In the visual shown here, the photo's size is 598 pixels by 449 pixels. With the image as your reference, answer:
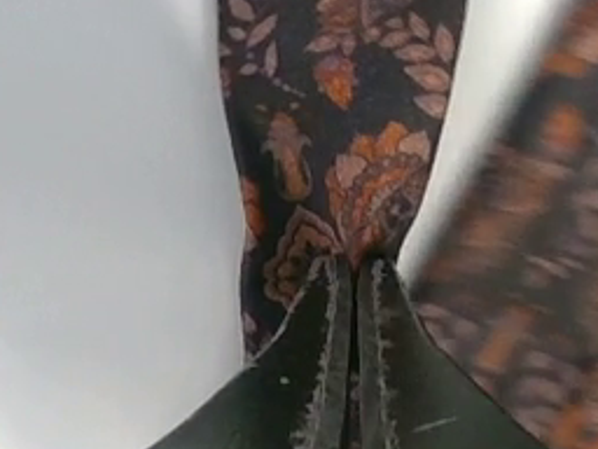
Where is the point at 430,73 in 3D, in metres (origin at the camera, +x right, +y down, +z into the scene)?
(0.020, -0.024, 0.153)

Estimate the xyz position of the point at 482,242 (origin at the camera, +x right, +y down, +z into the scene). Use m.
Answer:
(0.030, 0.003, 0.159)

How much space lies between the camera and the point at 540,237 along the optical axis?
15.9cm

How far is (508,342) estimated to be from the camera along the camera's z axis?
0.159 metres

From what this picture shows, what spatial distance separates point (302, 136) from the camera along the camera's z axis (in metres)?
0.151

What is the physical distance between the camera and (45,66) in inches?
6.46

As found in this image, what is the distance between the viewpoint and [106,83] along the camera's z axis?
165 mm

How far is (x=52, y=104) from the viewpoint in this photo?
0.164 m

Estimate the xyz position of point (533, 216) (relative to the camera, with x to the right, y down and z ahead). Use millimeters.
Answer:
(38, -1, 159)

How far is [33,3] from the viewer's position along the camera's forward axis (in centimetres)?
16.4

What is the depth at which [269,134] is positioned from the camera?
0.499 feet

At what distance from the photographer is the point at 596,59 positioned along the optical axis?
158 millimetres
